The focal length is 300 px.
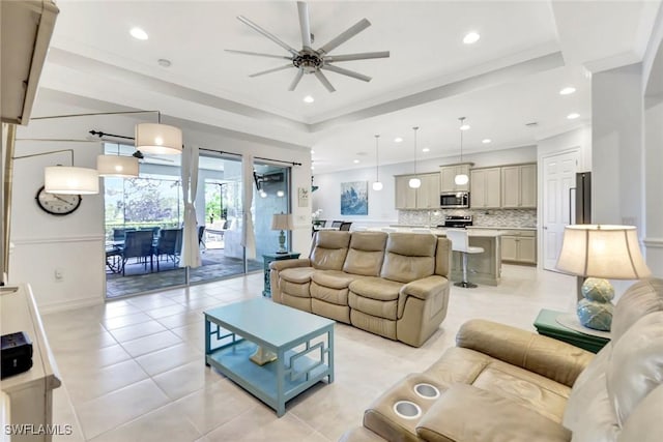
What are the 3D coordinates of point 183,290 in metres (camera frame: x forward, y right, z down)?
(4.82, -2.40, 1.13)

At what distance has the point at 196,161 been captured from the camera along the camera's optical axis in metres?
4.96

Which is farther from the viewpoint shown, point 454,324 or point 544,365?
point 454,324

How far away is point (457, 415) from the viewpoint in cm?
96

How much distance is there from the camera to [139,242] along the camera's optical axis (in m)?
4.97

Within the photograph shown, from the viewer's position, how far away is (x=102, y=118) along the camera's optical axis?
13.5 ft

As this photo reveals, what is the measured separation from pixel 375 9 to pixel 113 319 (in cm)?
436

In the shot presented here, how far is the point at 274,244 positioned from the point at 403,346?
4.10 meters

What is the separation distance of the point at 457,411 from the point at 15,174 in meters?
5.10

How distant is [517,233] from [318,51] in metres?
6.34

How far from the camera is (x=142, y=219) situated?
4.91 metres

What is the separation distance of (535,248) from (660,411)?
7148 mm

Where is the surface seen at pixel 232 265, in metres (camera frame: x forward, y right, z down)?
(6.23, -2.08, 0.94)

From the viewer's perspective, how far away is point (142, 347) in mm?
2816

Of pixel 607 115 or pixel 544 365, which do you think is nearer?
pixel 544 365

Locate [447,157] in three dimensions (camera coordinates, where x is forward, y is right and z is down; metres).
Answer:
(8.16, 3.18, -1.74)

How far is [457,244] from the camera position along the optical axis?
4.82 meters

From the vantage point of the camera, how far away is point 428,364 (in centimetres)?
249

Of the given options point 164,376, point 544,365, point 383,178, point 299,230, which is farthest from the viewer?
point 383,178

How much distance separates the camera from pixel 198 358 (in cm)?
260

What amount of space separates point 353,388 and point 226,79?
152 inches

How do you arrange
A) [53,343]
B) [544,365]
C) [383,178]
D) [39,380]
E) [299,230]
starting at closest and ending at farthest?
[39,380] → [544,365] → [53,343] → [299,230] → [383,178]

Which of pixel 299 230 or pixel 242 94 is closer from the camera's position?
pixel 242 94
